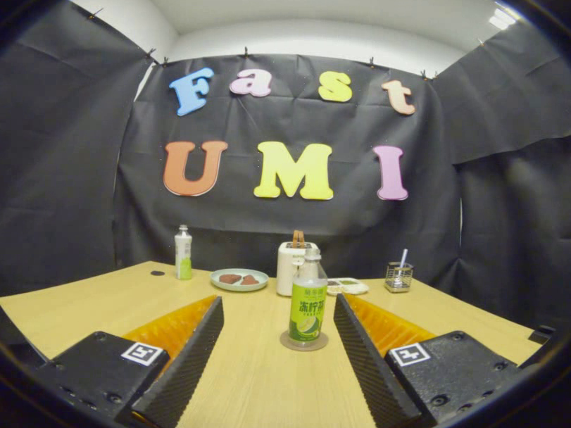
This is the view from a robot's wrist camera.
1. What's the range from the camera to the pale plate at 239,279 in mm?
Around 736 millimetres.
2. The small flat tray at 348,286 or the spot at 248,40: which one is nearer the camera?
Pretty sure it's the small flat tray at 348,286.
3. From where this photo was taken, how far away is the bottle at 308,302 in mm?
345 millimetres or so.
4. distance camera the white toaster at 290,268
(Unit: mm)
621 millimetres from the camera.
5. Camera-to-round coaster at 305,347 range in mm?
322 millimetres, roughly.
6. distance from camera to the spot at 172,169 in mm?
911 millimetres or so.
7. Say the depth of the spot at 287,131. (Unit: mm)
Maybe 967 millimetres.
